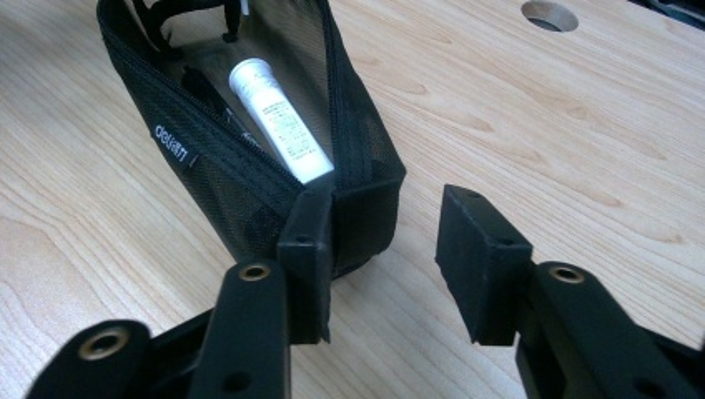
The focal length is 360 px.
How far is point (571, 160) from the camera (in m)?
0.221
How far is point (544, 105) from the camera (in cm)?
24.7
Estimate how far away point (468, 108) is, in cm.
23.9
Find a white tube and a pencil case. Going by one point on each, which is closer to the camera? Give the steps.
White tube: at (255, 87), depth: about 20.0 cm
Pencil case: at (172, 37), depth: about 24.7 cm
Depths: 20.0 < 24.7
Answer: white tube
